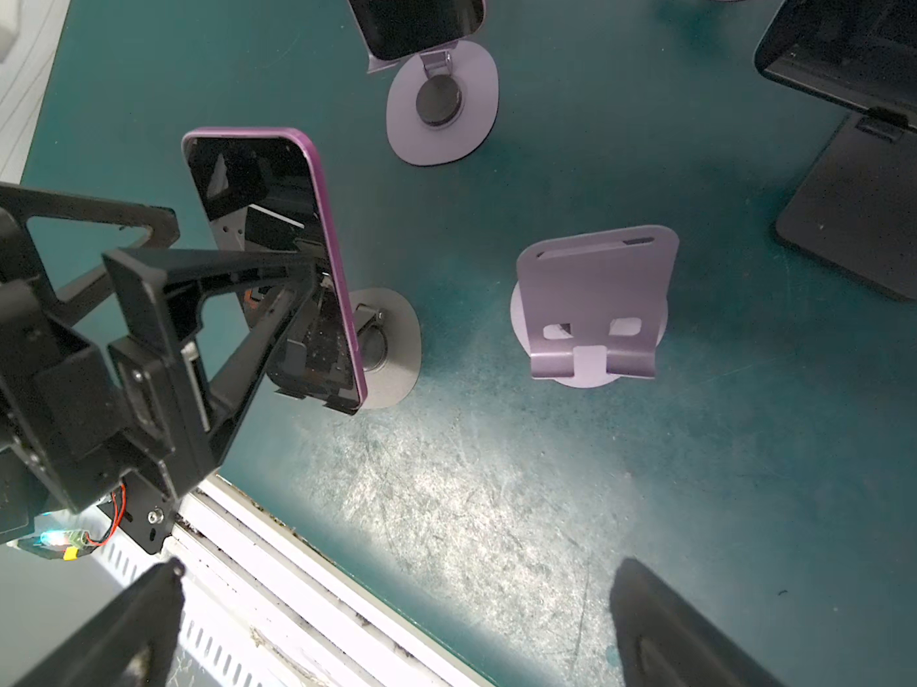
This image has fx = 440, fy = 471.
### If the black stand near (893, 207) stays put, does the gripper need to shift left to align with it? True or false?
false

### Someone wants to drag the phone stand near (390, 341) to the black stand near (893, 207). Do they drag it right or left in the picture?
right

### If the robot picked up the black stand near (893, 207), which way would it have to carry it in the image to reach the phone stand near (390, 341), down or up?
down

